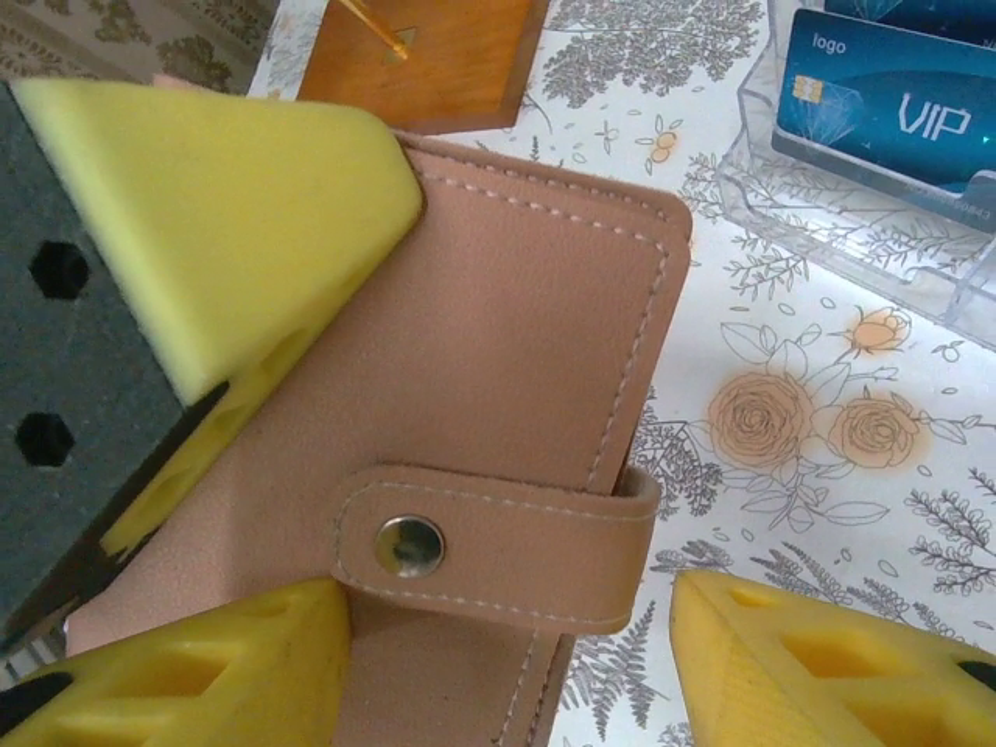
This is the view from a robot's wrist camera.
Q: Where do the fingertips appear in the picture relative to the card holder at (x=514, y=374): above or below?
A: below
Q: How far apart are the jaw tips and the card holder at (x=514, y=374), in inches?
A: 1.5
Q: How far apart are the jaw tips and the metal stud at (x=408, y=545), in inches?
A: 1.0
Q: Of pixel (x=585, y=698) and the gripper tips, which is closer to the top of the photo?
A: the gripper tips
